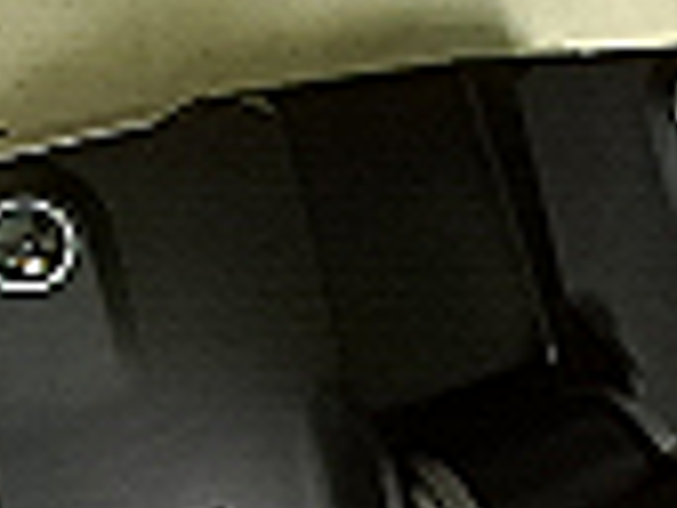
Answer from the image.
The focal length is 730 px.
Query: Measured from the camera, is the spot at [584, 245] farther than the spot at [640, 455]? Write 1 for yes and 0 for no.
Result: 1
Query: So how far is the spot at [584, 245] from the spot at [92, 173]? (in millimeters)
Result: Straight line: 377 millimeters.
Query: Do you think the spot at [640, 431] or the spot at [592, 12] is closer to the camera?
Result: The spot at [640, 431] is closer to the camera.
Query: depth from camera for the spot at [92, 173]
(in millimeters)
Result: The camera is 446 millimeters from the spot at [92, 173].
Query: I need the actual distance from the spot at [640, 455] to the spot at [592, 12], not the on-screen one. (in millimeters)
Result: Roughly 671 millimeters.
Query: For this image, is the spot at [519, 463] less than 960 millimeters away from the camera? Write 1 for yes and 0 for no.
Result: 1
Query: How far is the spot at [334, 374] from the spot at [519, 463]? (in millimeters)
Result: About 131 millimeters apart.
